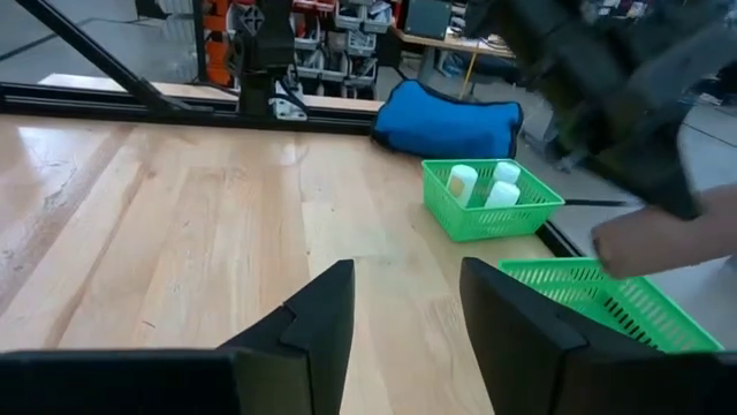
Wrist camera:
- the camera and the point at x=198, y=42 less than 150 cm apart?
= no
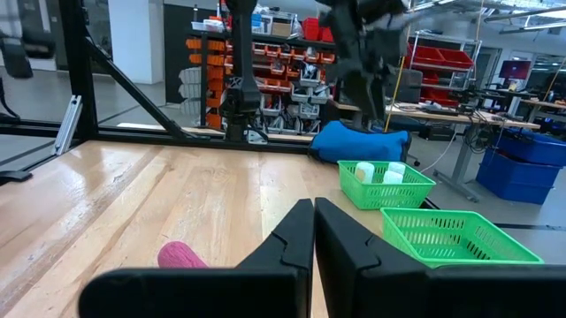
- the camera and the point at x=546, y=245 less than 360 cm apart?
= yes
